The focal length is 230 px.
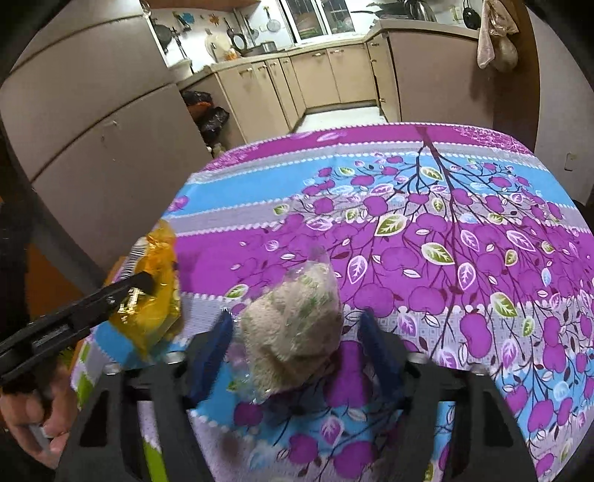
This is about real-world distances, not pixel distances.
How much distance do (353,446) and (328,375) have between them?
44 mm

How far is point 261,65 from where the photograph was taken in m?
1.190

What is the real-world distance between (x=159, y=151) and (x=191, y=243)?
20.39 inches

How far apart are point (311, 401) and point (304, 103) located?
263.3cm

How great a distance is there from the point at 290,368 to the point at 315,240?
0.353ft

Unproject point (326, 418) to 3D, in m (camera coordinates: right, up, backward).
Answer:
(0.016, -0.086, -0.096)

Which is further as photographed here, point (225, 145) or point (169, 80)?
point (225, 145)

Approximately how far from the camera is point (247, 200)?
0.824 ft

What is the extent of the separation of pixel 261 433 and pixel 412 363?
9.1cm

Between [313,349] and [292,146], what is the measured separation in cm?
30.8

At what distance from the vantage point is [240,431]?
0.328 ft

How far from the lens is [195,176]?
1.211ft

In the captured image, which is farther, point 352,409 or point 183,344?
point 183,344

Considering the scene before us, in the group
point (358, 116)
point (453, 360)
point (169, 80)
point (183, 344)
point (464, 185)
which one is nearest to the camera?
point (453, 360)

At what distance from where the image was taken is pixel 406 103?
75.1 centimetres

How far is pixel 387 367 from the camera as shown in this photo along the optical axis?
7.3 centimetres

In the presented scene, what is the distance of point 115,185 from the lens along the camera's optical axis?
1.393ft

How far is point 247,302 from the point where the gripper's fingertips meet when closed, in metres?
0.048

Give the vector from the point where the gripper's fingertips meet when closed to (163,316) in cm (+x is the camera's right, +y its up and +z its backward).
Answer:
(-9.1, -0.6, -0.2)

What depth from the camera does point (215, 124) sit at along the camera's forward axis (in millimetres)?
929

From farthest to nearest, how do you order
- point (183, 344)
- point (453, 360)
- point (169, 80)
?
point (169, 80)
point (183, 344)
point (453, 360)

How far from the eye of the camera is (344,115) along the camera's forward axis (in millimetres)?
1936

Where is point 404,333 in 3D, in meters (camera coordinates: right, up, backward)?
(0.061, -0.045, -0.114)

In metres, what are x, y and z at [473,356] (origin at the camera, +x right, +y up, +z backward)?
(0.099, -0.058, -0.089)

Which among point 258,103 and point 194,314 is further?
point 258,103

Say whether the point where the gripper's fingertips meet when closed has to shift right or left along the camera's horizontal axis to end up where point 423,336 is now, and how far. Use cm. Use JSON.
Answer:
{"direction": "right", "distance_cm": 7.1}

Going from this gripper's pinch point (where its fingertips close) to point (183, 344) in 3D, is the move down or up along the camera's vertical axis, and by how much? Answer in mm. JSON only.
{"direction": "down", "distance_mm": 33}
